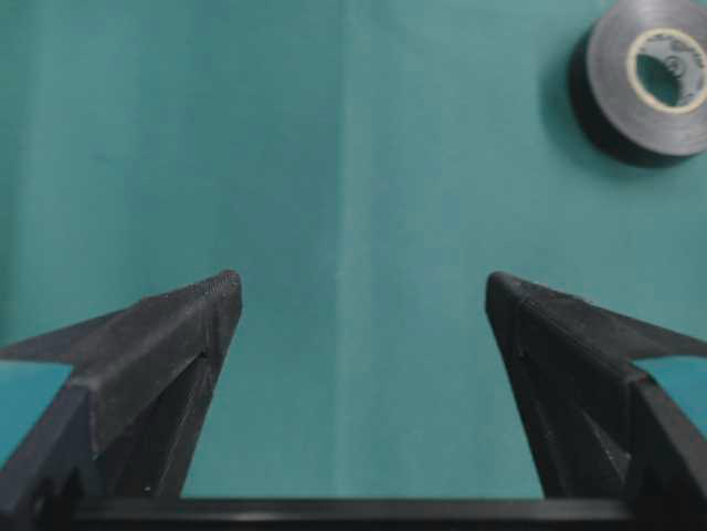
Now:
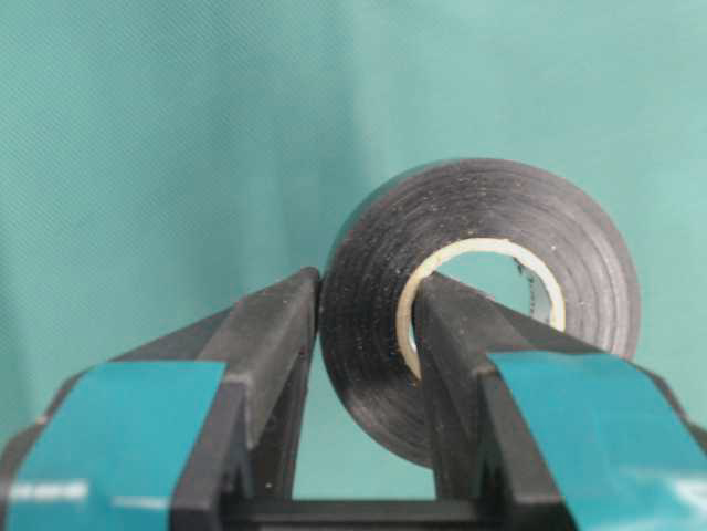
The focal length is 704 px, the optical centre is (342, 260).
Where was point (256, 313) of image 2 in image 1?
on the gripper
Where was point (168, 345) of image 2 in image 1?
on the gripper
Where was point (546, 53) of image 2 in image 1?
[490, 72]
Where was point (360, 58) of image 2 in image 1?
[348, 58]
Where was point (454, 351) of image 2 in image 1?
on the gripper
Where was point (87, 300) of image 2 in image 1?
[95, 223]
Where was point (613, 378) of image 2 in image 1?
on the gripper
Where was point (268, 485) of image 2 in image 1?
on the gripper
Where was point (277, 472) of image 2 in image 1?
on the gripper
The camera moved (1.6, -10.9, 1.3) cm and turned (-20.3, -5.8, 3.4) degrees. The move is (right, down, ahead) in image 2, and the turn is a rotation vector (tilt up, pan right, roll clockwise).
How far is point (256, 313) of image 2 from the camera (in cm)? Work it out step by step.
In image 1: it moves with the camera, so can't triangulate
Depth ≈ 12.2 cm
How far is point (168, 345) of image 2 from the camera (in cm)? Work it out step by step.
In image 1: it moves with the camera, so can't triangulate
Depth ≈ 10.9 cm
